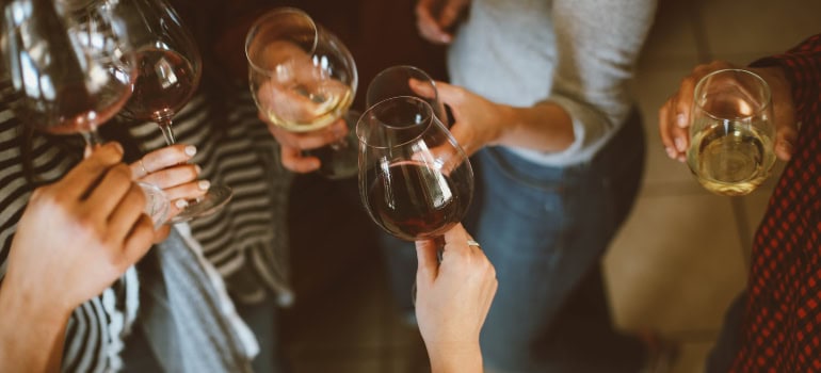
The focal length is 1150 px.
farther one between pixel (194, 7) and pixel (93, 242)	Pixel (194, 7).
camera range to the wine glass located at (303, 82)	38in.
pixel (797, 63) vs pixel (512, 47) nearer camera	Pixel (797, 63).
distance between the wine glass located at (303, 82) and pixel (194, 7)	7in.
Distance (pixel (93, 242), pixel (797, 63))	21in.
